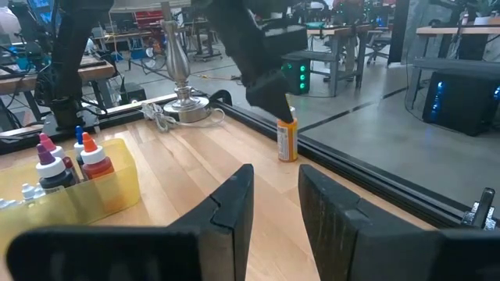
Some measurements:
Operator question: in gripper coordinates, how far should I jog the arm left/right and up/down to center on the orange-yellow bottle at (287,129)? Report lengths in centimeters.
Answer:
Move 5.5 centimeters to the right and 7.9 centimeters down.
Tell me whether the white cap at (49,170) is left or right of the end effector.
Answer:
That's left.
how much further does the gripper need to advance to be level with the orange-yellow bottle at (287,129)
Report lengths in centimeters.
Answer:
The orange-yellow bottle at (287,129) is 31.9 centimeters ahead.
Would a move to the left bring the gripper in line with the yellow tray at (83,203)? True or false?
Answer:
true
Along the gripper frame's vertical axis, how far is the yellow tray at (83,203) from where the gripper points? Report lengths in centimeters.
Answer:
For the arm to point straight at the yellow tray at (83,203), its up/down shift in the tool frame is 13.8 centimeters down.
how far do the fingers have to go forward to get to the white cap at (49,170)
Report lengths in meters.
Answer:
0.181 meters forward.
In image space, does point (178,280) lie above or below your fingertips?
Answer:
In the shot, point (178,280) is below the fingertips.
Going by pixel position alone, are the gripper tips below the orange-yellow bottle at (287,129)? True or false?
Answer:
True.
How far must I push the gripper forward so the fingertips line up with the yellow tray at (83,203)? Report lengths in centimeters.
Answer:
Roughly 18.4 centimeters ahead of the tips.
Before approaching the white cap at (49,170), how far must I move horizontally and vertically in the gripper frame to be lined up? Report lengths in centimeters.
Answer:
The alignment correction needed for the white cap at (49,170) in the gripper's own frame is 25.8 centimeters to the left and 8.9 centimeters down.
